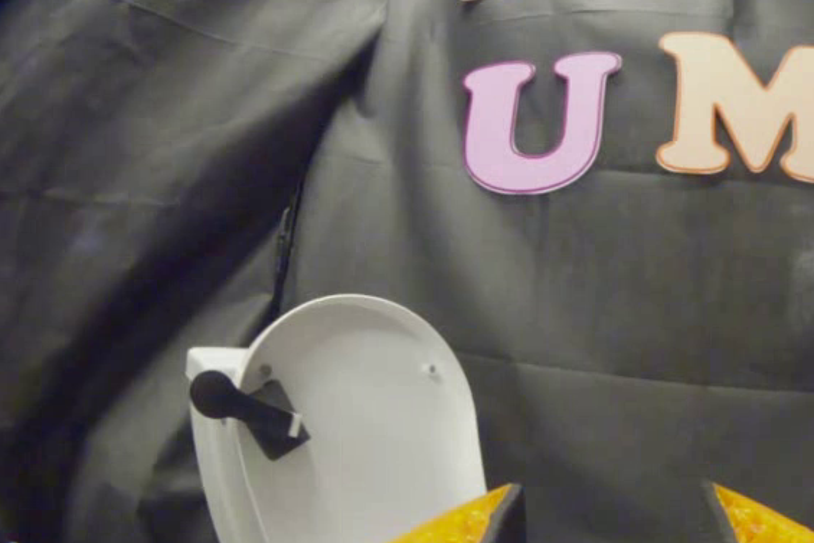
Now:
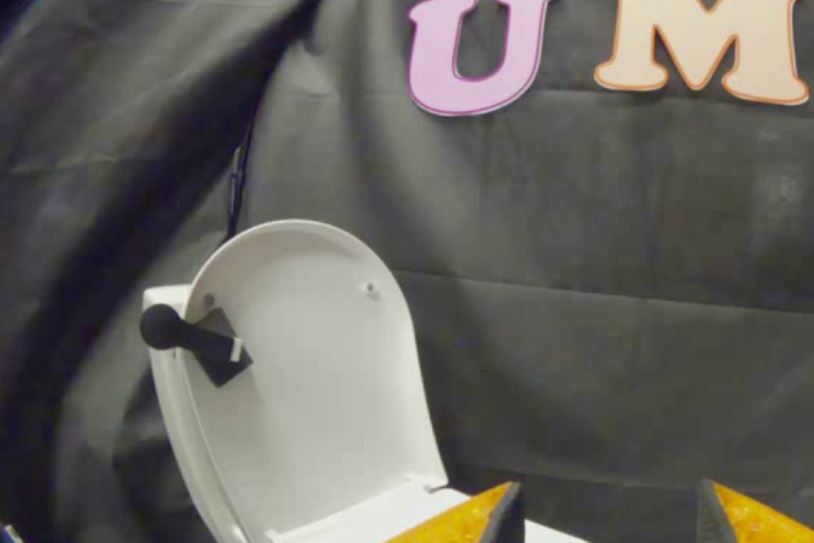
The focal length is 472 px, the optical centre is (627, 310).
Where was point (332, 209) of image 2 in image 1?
[387, 283]
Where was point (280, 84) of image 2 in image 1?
[331, 145]
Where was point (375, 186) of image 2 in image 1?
[431, 262]
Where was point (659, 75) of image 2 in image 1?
[720, 157]
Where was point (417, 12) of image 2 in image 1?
[472, 80]
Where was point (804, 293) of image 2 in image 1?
out of view
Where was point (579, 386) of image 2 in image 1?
[637, 470]
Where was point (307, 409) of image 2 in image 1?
[363, 489]
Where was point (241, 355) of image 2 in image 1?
[299, 430]
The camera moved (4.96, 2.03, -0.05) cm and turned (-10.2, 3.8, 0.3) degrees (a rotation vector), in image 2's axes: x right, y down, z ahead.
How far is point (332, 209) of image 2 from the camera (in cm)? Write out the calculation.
Match in image 1: (387, 283)
Lens distortion: too large to triangulate
Depth by eye ≈ 75.4 cm
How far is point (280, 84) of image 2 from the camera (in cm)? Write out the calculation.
Match in image 1: (331, 145)
Lens distortion: too large to triangulate
Depth by eye ≈ 65.2 cm
